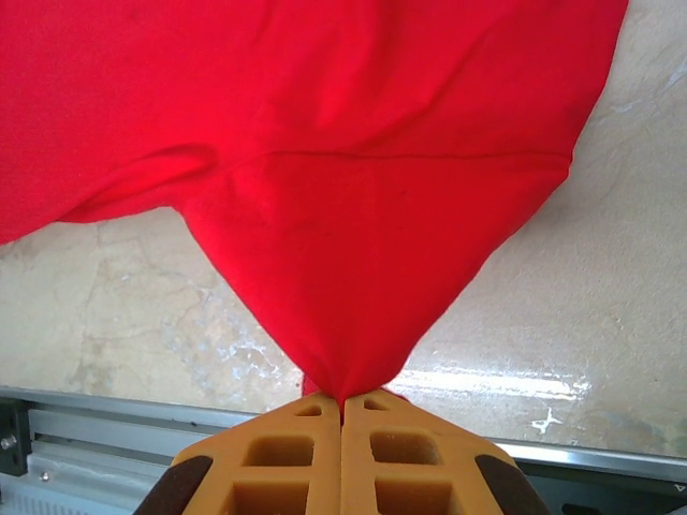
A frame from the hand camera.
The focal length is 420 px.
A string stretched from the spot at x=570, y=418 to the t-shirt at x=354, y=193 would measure 15.4 centimetres.
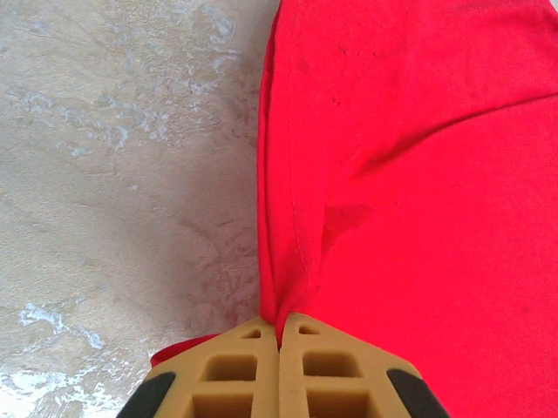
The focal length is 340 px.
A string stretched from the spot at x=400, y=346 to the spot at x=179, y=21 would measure 24.1 centimetres.
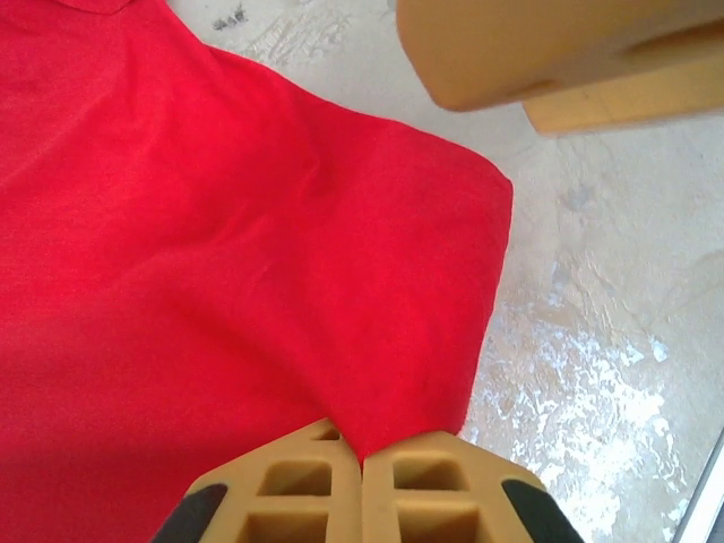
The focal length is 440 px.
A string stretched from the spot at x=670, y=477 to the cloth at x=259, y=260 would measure 24.8 centimetres.
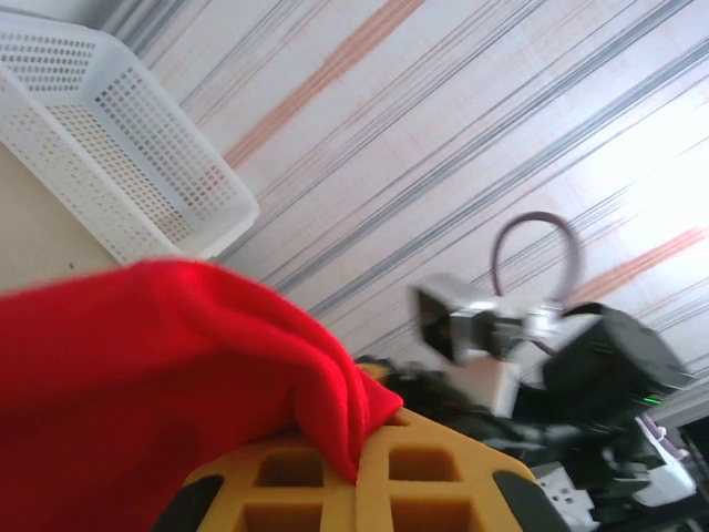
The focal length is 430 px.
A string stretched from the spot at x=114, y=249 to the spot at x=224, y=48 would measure 35.5 centimetres.
